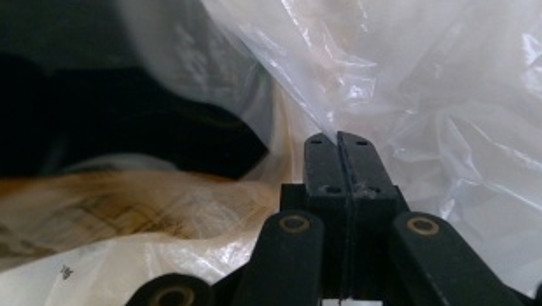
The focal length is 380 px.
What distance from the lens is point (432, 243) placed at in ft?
0.215

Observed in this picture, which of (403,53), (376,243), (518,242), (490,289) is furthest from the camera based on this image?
(403,53)

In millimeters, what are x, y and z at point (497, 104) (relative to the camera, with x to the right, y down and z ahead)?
(71, -15, 113)

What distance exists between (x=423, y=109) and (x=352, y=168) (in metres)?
0.058

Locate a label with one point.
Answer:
(58, 214)

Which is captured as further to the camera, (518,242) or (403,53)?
(403,53)

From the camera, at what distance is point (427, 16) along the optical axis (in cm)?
12.8

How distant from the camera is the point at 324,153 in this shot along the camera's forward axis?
0.104m

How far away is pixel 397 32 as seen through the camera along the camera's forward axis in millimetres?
135

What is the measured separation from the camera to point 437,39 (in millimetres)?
126

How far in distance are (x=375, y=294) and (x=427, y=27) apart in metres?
0.094

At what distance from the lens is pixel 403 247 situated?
0.219ft

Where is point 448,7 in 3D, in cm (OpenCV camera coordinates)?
(6.1, -5.0, 12.4)

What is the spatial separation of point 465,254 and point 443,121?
75mm

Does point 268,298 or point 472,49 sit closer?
point 268,298

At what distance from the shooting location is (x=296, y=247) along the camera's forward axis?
0.218 feet

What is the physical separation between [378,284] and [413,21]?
9.4 cm

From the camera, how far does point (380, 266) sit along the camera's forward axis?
0.266 ft
